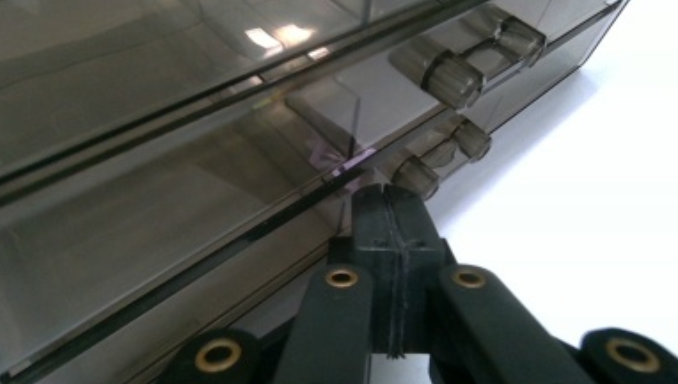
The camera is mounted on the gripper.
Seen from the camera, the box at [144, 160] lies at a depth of 5 centimetres.
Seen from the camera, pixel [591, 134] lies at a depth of 16 centimetres.
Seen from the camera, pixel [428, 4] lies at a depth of 7 centimetres.
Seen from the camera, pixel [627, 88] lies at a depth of 18 centimetres.
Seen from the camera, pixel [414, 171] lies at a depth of 10 centimetres.
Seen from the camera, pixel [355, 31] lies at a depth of 6 centimetres.
